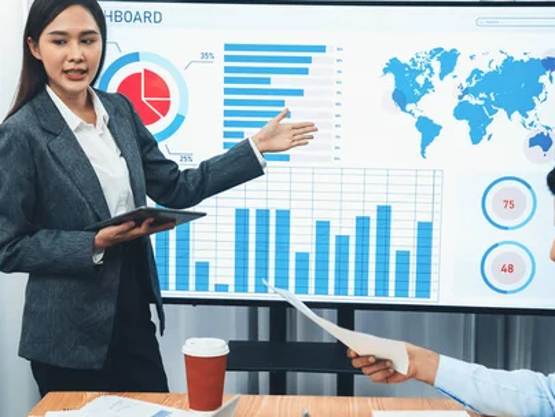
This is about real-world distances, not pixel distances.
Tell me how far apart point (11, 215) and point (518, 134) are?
1.56 m

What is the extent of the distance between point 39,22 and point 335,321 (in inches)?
61.9

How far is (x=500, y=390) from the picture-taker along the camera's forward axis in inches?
59.8

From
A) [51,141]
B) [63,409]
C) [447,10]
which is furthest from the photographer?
[447,10]

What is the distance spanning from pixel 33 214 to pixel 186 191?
17.4 inches

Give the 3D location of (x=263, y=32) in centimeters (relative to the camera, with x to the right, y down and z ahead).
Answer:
(-5, -55, 265)

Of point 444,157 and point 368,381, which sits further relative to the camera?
point 368,381

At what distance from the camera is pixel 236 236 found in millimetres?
2726

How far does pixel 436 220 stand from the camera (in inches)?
106

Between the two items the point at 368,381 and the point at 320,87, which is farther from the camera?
the point at 368,381

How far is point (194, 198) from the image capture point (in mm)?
2316

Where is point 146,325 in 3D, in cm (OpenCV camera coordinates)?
(-34, 30, 216)

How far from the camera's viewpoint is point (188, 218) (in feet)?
5.97

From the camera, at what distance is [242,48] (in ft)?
8.74

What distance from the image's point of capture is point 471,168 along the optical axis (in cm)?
266

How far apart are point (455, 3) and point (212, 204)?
38.7 inches

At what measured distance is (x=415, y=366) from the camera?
1.57 meters

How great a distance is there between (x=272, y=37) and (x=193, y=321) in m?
1.11

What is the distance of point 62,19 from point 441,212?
1.31 meters

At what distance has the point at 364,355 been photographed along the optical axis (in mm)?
1518

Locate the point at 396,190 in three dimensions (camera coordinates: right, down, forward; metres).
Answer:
(0.38, -0.06, 2.68)

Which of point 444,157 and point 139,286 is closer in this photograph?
point 139,286

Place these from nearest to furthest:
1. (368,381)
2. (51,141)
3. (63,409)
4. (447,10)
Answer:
(63,409) < (51,141) < (447,10) < (368,381)
